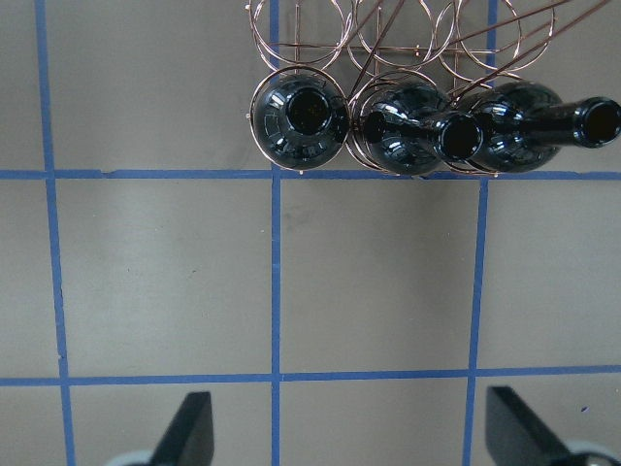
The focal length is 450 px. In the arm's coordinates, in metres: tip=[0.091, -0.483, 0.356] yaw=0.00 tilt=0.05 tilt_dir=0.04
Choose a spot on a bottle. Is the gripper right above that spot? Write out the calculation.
Bottle: pixel (525, 120)
Spot straight below the gripper: (309, 256)
Error right in the picture ≈ 0.152 m
Error up in the picture ≈ 0.122 m
Picture right, in the arm's axes = (cos(yaw), sin(yaw)) = (cos(0.00), sin(0.00)) = (1.000, 0.000)
Picture up, in the arm's axes = (-sin(yaw), cos(yaw)) = (0.000, 1.000)
Move = error right * picture right + error up * picture up = 0.152 * (1.000, 0.000) + 0.122 * (0.000, 1.000) = (0.152, 0.122) m
Goal = tip + move = (0.091, -0.483) + (0.152, 0.122) = (0.243, -0.361) m
Length of the move = sqrt(0.152^2 + 0.122^2) = 0.195 m
Lined up (within 0.02 m)? 0.195 >= 0.02, so no
